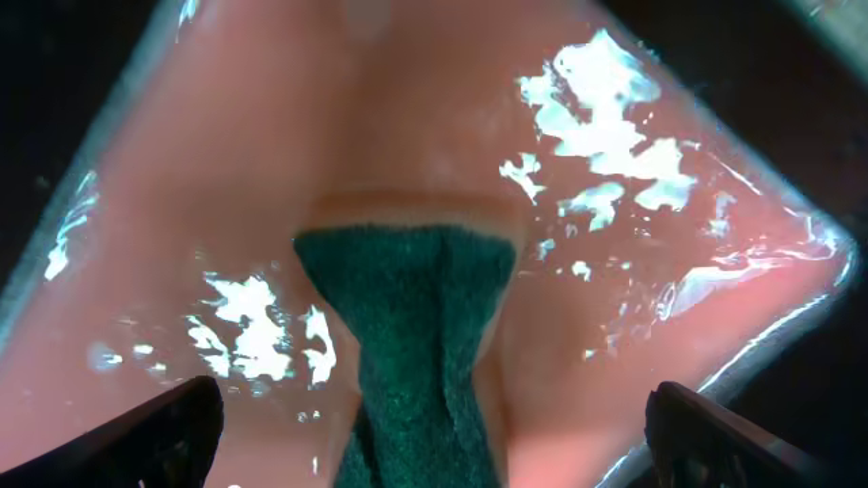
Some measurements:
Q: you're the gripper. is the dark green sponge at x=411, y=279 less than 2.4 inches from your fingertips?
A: Yes
